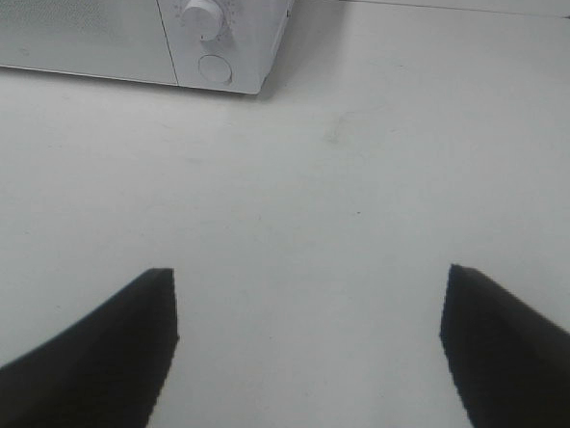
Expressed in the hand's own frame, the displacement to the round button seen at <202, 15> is 8.9 centimeters to the left, 5.3 centimeters up and 36.9 centimeters forward.
